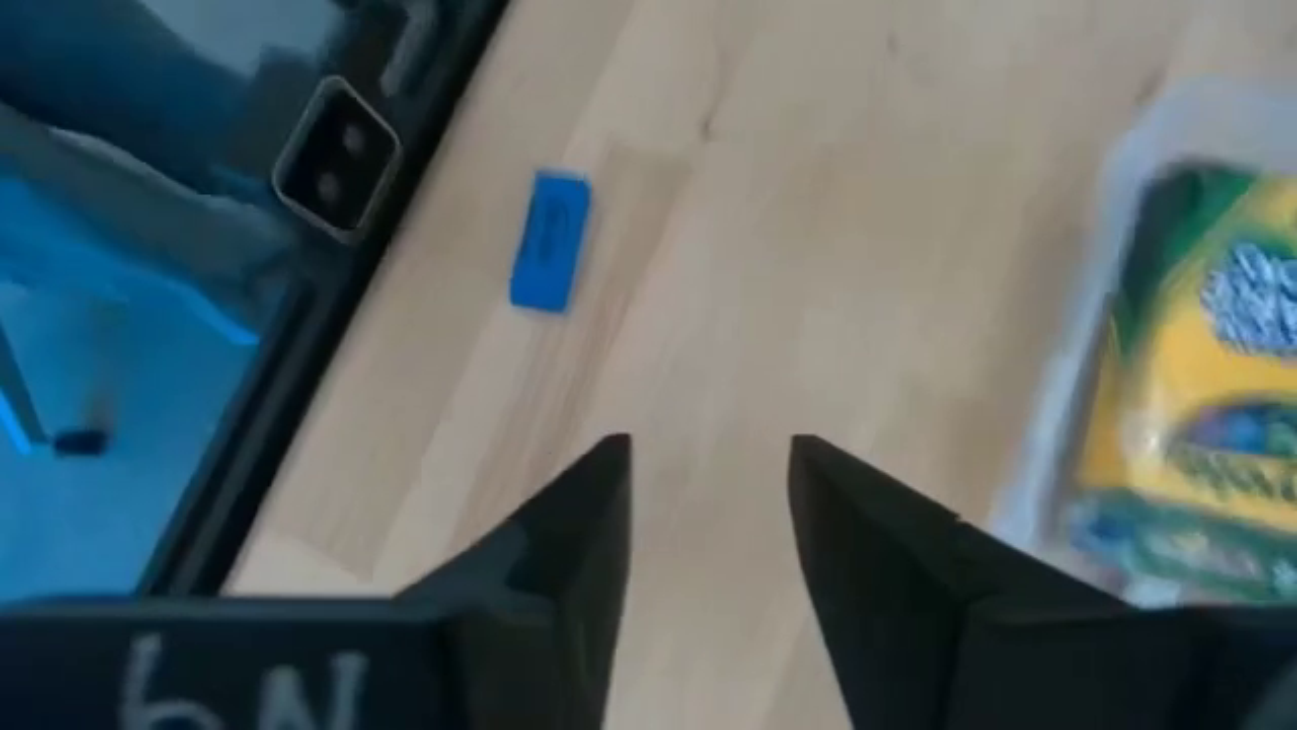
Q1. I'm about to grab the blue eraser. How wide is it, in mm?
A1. 22 millimeters

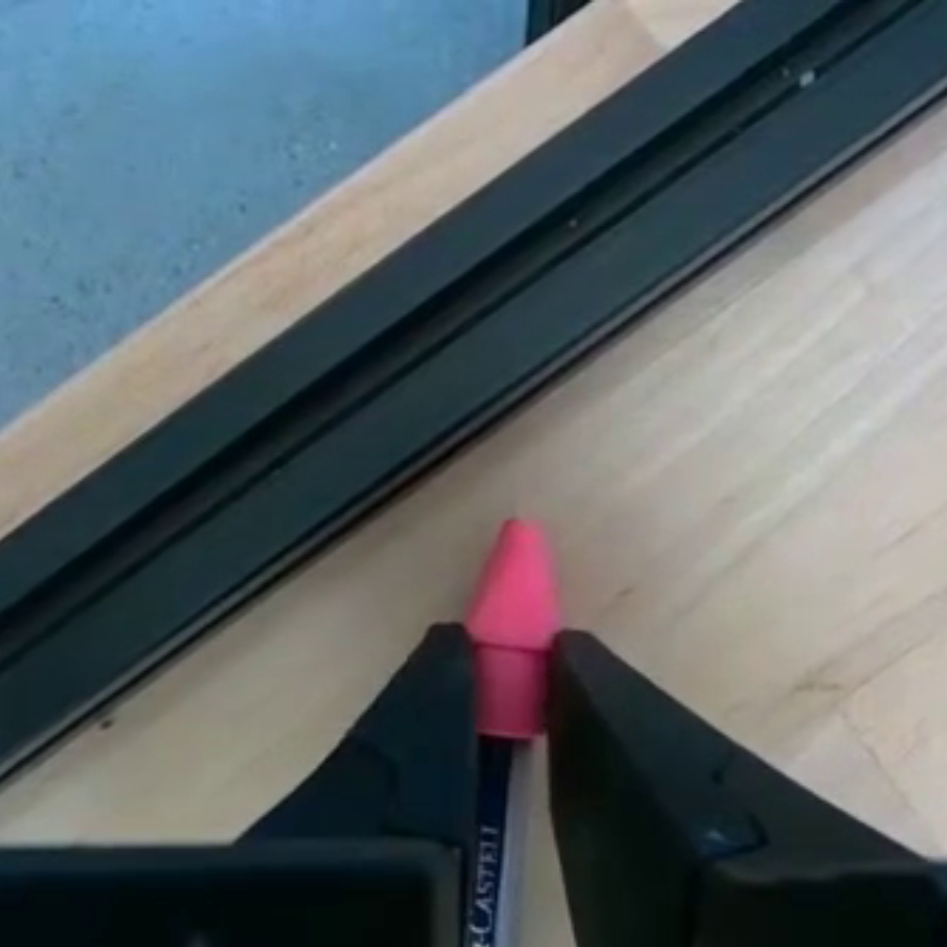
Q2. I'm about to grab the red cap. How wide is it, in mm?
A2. 10 millimeters

